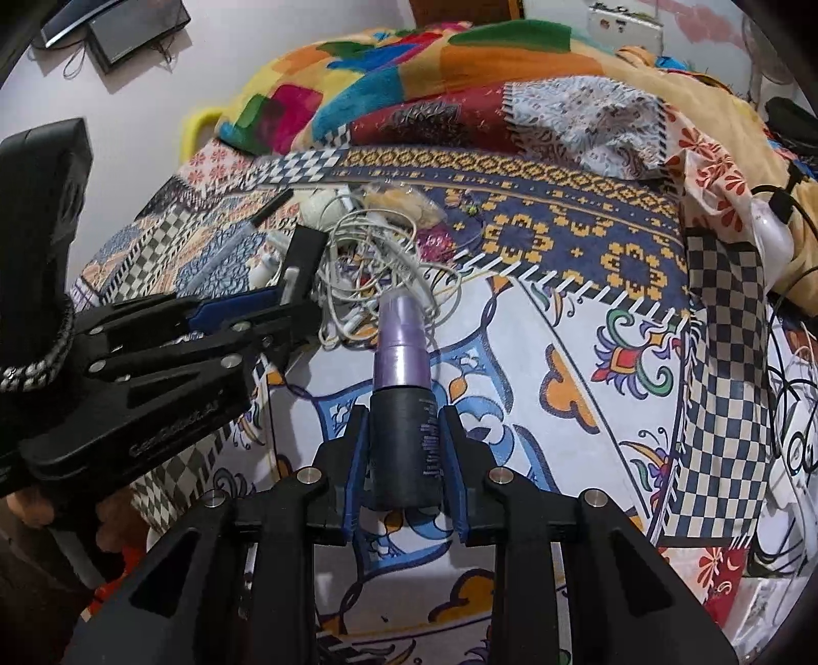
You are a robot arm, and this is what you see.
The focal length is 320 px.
Does the purple cap at <402, 358> measure less than 1.3 inches from side to side? Yep
What's the z-distance of the purple cap at <402, 358> from the camera? Reply in plain English. It's 4.6 inches away.
